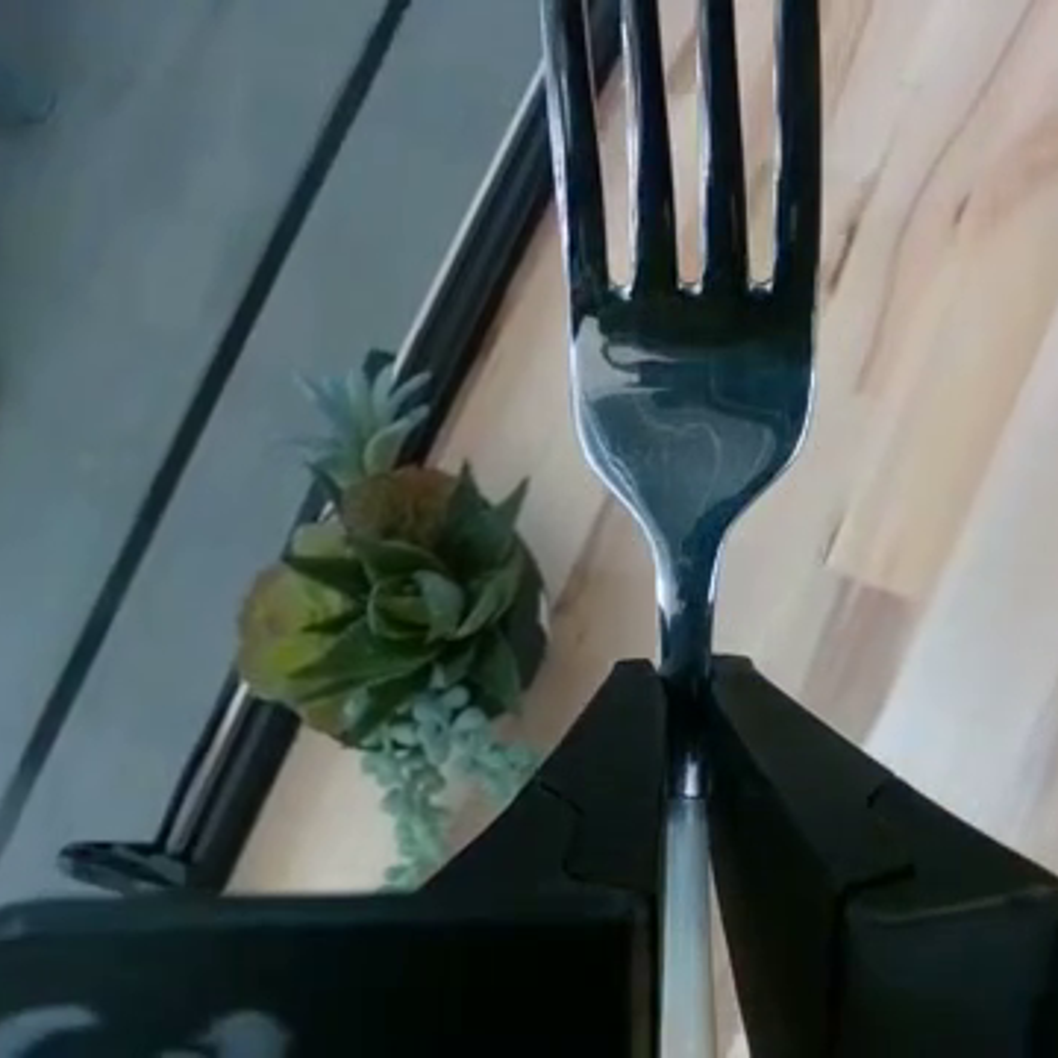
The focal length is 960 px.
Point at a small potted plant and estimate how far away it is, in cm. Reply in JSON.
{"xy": [392, 621], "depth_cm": 28.9}
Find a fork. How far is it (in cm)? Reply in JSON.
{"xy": [692, 351], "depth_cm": 9.6}
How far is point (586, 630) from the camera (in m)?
0.369
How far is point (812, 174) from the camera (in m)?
0.097
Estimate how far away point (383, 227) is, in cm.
179.4
